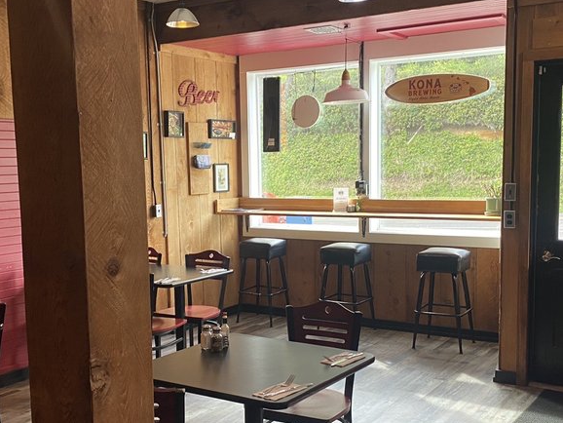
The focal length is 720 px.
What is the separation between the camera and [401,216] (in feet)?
21.2

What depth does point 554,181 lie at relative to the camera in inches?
187

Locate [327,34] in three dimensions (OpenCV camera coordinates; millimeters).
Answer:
(401, -1536, 6374)

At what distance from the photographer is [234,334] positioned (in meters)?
3.57

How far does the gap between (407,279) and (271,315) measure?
1.38 m

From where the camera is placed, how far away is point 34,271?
5.50 feet

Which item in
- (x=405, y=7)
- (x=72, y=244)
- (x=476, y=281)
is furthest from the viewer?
(x=476, y=281)

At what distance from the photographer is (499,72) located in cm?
640

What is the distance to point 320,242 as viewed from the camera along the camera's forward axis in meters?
7.10

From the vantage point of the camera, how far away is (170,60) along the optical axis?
263 inches

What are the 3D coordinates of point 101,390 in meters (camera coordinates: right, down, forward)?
(-0.42, 0.41, 1.64)

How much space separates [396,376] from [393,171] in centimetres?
237

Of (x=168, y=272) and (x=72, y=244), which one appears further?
(x=168, y=272)

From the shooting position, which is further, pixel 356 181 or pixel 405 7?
pixel 356 181

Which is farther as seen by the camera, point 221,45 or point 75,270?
point 221,45

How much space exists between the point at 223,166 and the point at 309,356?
4.54 metres

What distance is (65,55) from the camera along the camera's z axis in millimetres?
1562

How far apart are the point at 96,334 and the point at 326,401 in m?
1.88

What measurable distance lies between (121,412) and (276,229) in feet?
18.8

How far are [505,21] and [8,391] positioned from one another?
481 centimetres

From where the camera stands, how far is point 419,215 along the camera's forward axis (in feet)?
20.9

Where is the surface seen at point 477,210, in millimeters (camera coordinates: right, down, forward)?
(1711, -9, 6329)

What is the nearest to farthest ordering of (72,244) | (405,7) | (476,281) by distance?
1. (72,244)
2. (405,7)
3. (476,281)
